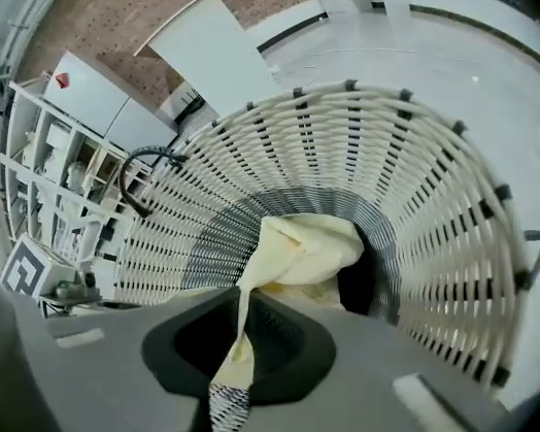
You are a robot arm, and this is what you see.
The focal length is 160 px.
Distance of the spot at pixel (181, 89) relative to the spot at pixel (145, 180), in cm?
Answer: 127
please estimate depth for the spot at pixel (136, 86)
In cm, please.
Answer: 110
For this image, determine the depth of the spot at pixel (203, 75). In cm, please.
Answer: 65
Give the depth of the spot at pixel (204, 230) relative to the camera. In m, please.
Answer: 0.30
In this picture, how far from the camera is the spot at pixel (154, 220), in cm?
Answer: 22
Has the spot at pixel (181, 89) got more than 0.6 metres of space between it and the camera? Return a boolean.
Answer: true
